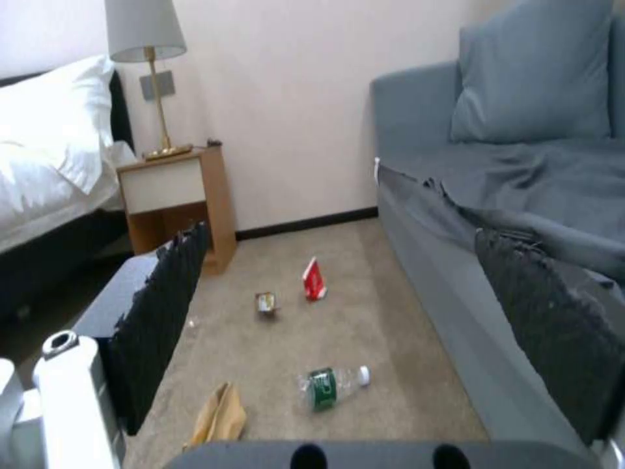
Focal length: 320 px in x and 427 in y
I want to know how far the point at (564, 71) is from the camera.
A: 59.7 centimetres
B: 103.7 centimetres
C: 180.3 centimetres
B
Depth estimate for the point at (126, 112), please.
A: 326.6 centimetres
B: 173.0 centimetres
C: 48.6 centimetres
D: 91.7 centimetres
B
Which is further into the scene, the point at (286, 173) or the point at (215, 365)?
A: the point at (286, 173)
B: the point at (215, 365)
A
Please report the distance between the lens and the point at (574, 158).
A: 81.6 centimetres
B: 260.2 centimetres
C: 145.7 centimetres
A
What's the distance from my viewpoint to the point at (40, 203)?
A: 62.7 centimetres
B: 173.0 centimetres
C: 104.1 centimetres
C
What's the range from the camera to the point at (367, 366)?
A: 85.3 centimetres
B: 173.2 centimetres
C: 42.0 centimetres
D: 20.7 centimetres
A
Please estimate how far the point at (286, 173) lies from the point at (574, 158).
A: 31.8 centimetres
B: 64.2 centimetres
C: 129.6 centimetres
C
